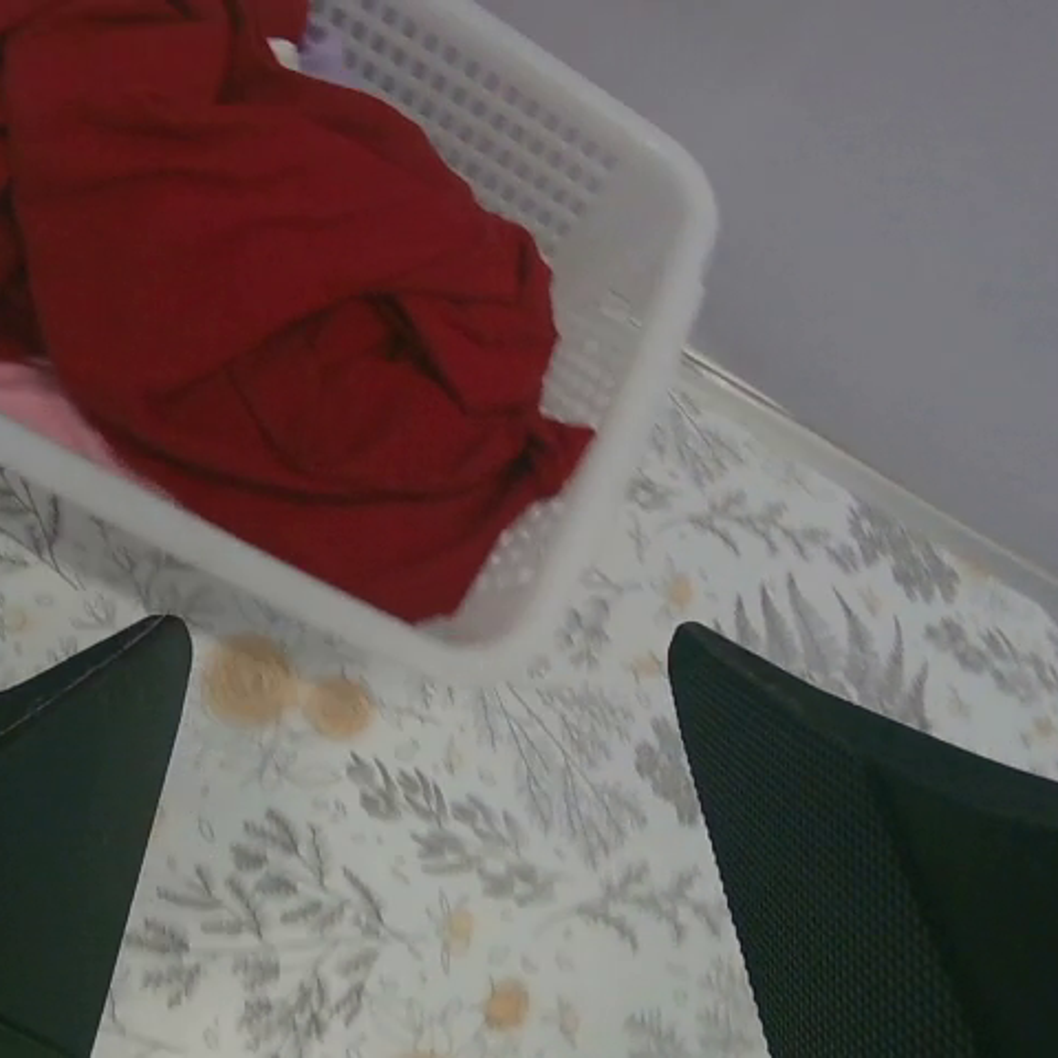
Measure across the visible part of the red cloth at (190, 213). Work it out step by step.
Physical span ~ 15.2 cm
Opposite edges: (85, 411), (272, 61)
Span in pixels = sqrt((272 - 85)**2 + (411 - 61)**2) = 397 px
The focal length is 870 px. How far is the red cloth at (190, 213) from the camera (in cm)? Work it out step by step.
Distance = focal length * physical span / span in pixels = 870 * 15.2 / 397 = 33.3 cm
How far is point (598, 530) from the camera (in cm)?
31.4
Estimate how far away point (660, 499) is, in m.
0.451
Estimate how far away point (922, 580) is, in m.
0.490
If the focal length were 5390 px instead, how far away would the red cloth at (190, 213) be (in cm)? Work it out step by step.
Distance = focal length * physical span / span in pixels = 5390 * 15.2 / 397 = 206.4 cm
